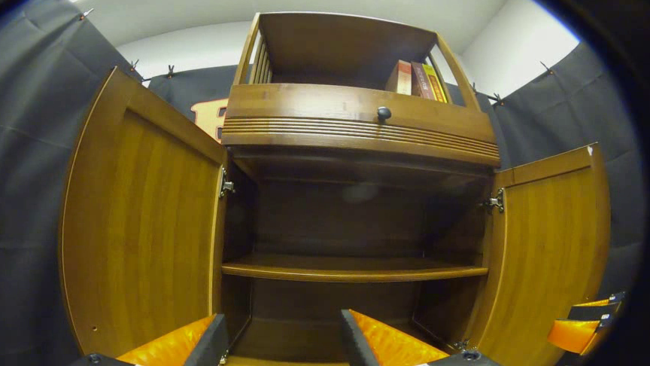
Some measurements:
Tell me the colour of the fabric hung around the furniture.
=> The fabric is dark grey, close to black.
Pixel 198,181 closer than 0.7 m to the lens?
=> yes
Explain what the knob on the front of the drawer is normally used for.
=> It is gripped to pull the drawer open or push it shut.
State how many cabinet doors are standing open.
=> Two doors
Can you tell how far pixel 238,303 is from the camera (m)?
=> 0.522 m.
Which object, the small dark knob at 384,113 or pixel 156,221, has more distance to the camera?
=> The small dark knob at 384,113 sits farther back.
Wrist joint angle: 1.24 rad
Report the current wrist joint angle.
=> 1.24 rad
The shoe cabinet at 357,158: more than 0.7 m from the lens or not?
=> no
